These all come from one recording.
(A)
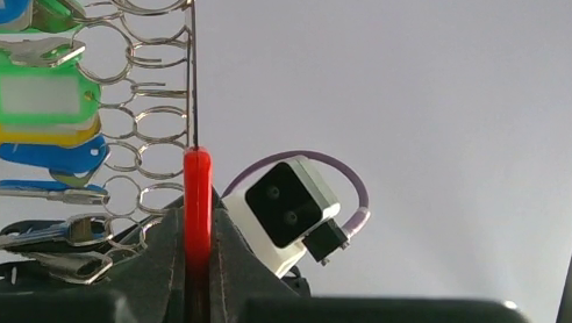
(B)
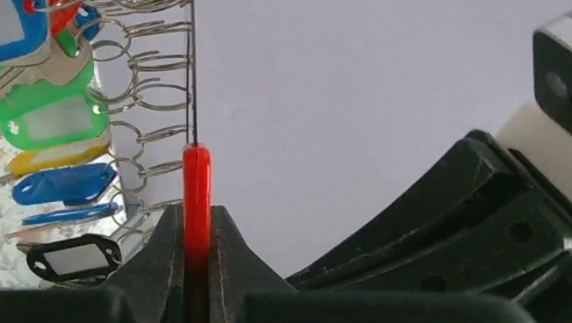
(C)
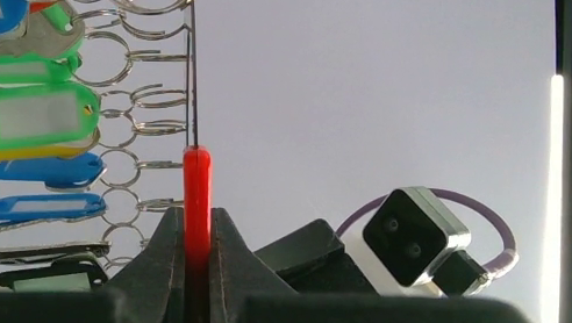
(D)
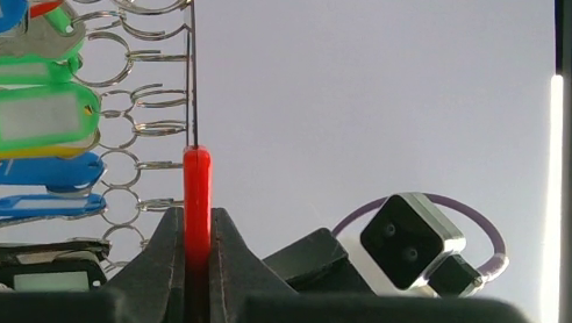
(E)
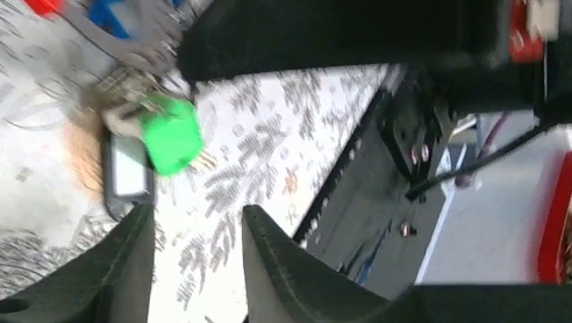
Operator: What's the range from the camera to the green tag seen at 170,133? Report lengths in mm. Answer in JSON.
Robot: {"answer_mm": 168}
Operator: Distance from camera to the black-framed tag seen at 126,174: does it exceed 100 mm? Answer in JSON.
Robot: {"answer": true}
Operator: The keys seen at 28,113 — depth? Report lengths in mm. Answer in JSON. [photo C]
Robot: {"answer_mm": 165}
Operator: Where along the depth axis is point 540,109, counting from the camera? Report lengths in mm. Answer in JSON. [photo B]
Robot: {"answer_mm": 208}
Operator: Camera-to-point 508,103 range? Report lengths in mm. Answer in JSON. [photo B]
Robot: {"answer_mm": 708}
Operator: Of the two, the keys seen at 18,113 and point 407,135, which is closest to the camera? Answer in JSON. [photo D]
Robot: {"answer": "keys seen at 18,113"}
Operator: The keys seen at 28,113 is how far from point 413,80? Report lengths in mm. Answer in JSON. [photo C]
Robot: {"answer_mm": 663}
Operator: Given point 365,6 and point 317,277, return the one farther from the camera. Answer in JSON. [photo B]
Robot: {"answer": "point 365,6"}
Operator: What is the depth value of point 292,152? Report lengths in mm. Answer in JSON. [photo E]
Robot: {"answer_mm": 276}
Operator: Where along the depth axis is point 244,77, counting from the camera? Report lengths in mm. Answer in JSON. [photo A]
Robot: {"answer_mm": 718}
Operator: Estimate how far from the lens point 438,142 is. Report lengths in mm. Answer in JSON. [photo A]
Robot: {"answer_mm": 768}
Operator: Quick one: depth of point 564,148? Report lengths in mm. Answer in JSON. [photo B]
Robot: {"answer_mm": 197}
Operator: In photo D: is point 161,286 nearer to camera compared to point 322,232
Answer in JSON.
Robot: {"answer": true}
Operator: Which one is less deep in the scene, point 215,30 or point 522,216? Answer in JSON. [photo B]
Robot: {"answer": "point 522,216"}
